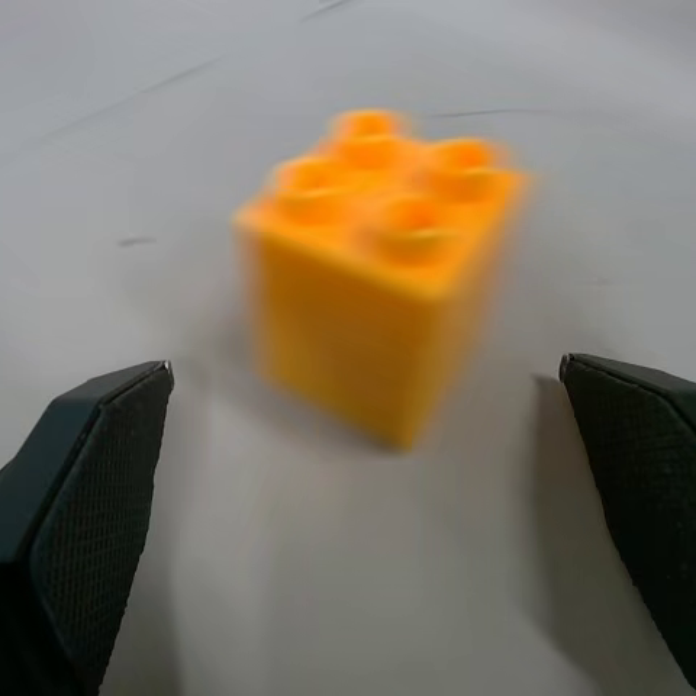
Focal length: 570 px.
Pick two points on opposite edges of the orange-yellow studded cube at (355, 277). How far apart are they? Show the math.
Actual size ≈ 4.5 cm
Edges: (298, 393), (423, 143)
Size in pixels = sqrt((423 - 298)^2 + (393 - 143)^2) = 280 px
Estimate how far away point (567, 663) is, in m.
0.076
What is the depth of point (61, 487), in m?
0.061
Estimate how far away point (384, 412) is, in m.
0.087
